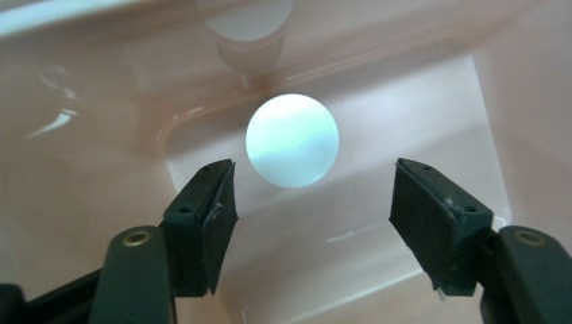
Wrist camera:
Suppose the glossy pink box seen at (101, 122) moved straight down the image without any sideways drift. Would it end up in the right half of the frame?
no
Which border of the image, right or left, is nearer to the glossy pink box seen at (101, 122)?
left
